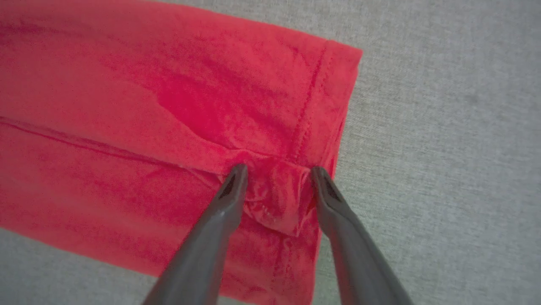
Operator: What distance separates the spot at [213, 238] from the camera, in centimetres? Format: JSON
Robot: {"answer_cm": 7.0}
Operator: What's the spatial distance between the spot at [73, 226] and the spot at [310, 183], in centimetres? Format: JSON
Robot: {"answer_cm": 13.6}
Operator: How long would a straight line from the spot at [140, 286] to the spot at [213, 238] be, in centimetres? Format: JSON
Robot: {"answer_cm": 8.0}
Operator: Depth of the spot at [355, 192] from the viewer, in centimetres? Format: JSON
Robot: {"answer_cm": 10.6}
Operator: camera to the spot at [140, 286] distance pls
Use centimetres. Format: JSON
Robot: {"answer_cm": 11.1}
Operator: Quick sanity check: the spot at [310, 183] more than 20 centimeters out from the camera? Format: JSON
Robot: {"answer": false}
